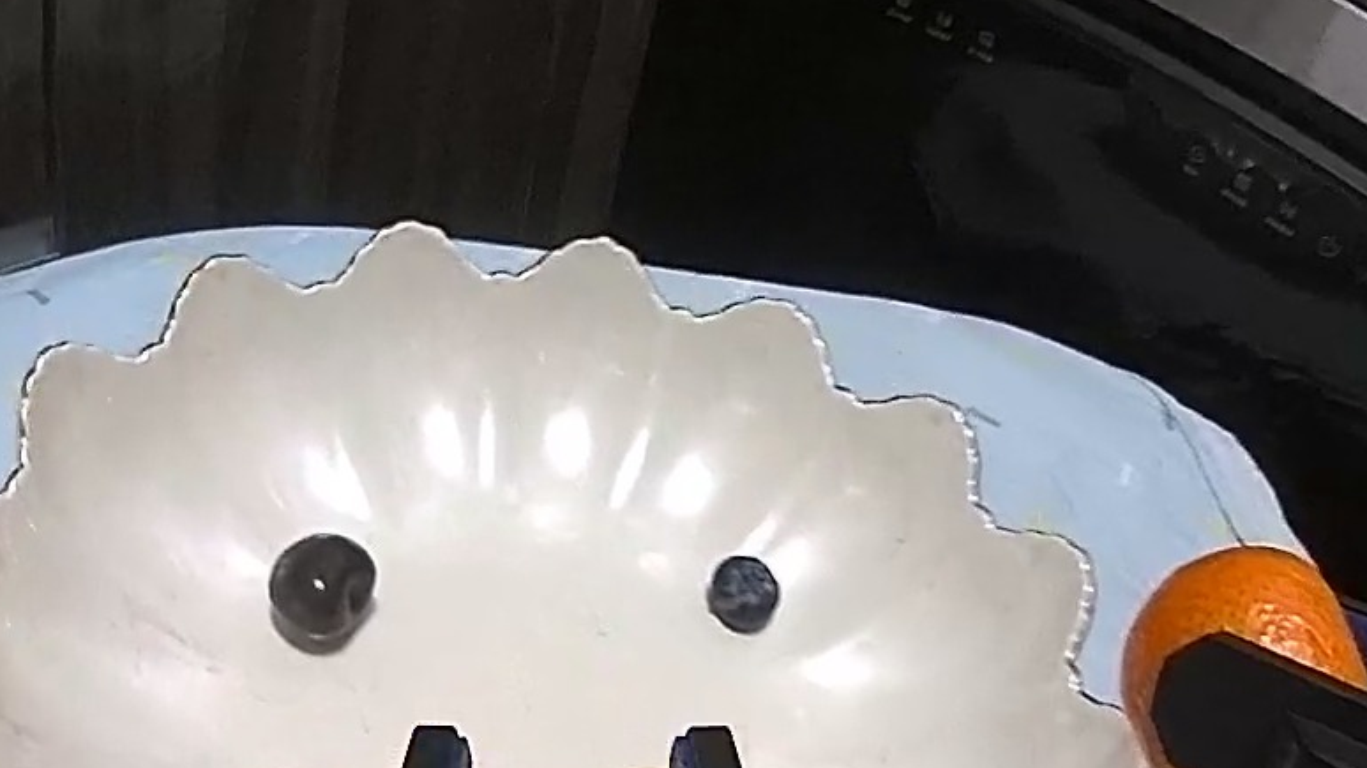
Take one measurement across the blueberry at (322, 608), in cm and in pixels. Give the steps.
True span ≈ 3.1 cm
Opposite edges: (322, 534), (322, 652)
Span in the image = 652 - 534 = 118 px
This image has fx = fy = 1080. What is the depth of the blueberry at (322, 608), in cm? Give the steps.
Distance = focal length * true span / span in the image = 1080 * 3.1 / 118 = 28.4 cm
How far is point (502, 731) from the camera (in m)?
0.28
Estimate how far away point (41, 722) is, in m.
0.21
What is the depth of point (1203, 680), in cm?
11.6
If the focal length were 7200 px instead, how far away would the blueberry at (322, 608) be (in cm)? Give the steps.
Distance = focal length * true span / span in the image = 7200 * 3.1 / 118 = 189.2 cm
